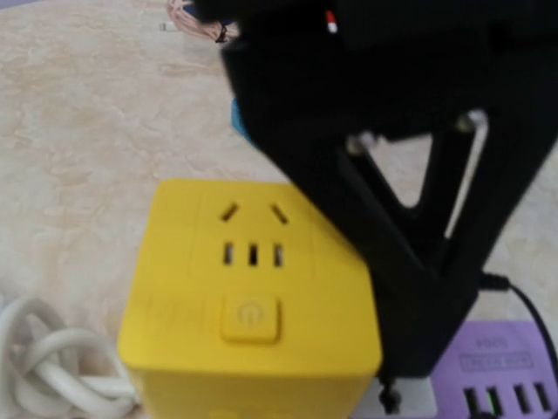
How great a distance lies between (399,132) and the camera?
0.257 feet

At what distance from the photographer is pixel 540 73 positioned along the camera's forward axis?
2.56 inches

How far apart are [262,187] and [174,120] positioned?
207 millimetres

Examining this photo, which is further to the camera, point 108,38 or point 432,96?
point 108,38

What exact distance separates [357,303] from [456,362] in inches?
3.14

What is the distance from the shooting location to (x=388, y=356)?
142 mm

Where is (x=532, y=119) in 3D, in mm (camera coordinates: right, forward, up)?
(46, 72, 16)

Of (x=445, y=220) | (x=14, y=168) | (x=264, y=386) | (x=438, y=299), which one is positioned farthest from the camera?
(x=14, y=168)

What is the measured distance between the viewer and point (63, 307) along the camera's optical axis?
196mm

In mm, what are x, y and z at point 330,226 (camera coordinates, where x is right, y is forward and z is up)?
(15, 119, -4)

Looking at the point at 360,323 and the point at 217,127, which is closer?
the point at 360,323

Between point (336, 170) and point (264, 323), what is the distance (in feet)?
0.12

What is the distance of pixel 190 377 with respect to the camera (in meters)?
0.09

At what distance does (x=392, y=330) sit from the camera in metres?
0.13

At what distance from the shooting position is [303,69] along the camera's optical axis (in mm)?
70

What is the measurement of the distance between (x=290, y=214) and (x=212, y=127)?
0.21 m

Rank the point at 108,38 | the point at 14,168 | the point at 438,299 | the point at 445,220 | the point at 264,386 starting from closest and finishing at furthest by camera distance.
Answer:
the point at 264,386, the point at 438,299, the point at 445,220, the point at 14,168, the point at 108,38

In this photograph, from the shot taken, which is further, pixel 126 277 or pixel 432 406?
pixel 126 277

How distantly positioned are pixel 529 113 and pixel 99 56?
0.40 metres

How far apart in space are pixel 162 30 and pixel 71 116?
16.8 cm

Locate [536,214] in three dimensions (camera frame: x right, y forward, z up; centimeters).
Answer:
(17.8, 27.6, -0.3)

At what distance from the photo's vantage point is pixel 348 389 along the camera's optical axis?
9.6 cm

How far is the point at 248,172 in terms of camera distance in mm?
280
